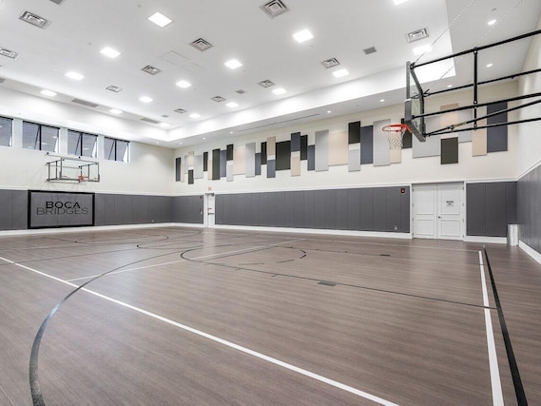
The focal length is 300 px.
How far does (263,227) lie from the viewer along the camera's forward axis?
16.4m

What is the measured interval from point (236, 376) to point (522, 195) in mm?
10332

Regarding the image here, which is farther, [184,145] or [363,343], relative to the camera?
[184,145]

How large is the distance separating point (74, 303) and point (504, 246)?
1157cm

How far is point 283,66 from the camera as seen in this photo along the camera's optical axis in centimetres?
1047

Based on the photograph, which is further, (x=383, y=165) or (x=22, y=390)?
(x=383, y=165)

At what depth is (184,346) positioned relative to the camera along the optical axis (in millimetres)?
2568

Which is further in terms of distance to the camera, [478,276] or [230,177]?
[230,177]

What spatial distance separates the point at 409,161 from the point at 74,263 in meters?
11.9

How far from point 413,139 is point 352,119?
9.05 ft

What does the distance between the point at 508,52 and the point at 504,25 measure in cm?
160

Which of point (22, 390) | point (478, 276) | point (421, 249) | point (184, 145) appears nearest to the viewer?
point (22, 390)

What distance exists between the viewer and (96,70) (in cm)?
1055

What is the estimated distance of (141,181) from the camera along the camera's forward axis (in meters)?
18.8

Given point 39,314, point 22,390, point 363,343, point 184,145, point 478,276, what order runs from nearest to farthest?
point 22,390, point 363,343, point 39,314, point 478,276, point 184,145

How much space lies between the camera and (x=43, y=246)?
30.1 feet

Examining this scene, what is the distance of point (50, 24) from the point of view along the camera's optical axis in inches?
311

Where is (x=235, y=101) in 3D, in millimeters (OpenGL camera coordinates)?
(-1644, 4731, -13838)

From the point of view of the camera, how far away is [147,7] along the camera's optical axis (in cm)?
732

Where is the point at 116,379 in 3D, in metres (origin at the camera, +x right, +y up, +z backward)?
(-1.08, -1.24, -2.06)

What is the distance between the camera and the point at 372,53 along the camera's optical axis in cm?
964

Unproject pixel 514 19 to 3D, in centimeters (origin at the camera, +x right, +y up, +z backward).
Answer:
(570, 429, -715)

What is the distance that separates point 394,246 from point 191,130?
41.4 feet
